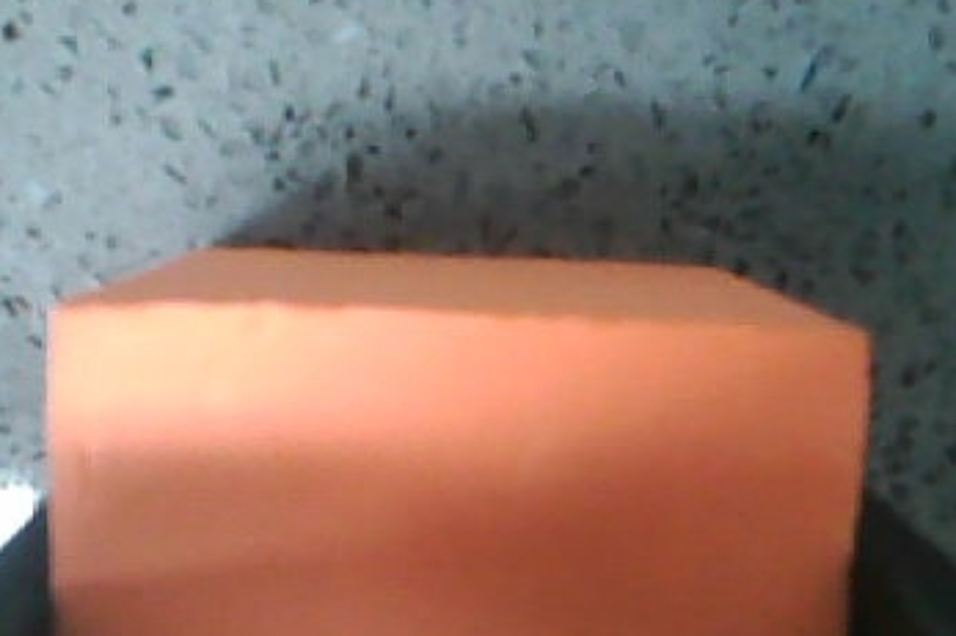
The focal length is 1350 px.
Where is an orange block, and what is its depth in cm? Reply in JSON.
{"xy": [455, 554], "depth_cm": 9.6}
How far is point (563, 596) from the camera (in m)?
0.096
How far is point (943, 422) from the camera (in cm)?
15.7
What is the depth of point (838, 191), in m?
0.157
